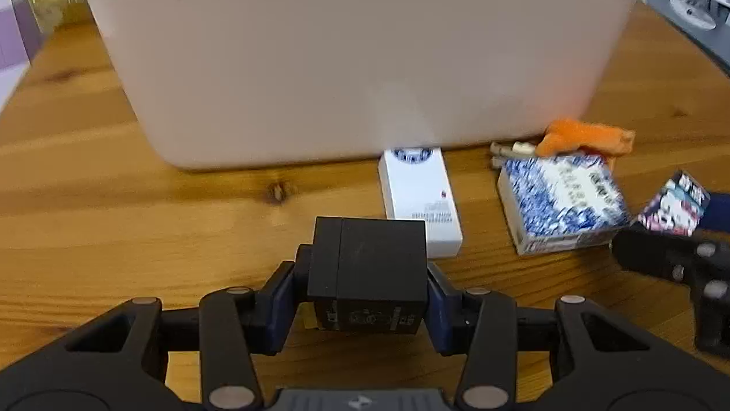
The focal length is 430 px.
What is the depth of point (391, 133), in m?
0.225
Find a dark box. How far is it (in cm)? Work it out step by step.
Pixel: (366, 280)
Edges: (309, 273), (427, 277)
Apparent size = √((427 − 309)² + (277 − 273)²) = 118 px
Physical size ≈ 3.6 cm
Distance = focal length × physical size ÷ apparent size = 430 × 3.6 ÷ 118 = 13.1 cm
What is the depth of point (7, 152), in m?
0.246
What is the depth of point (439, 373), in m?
0.163
